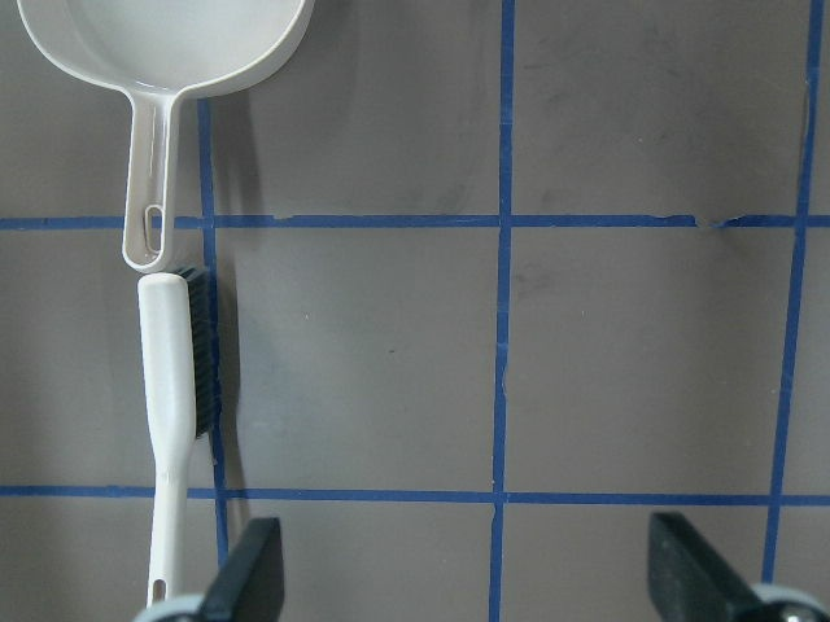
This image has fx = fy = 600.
Measured from the camera's view, what's the offset of the dustpan handle at column 151, row 178 from the white brush handle at column 162, row 292 in left/right, up/down and forward/back?
a: left 0.012 m, then up 0.087 m, then forward 0.007 m
b: left 0.012 m, then down 0.087 m, then forward 0.007 m
a
Is the dustpan handle at column 151, row 178 narrow enough to fit between gripper fingers that open to 0.02 m?
a: No
b: Yes
a
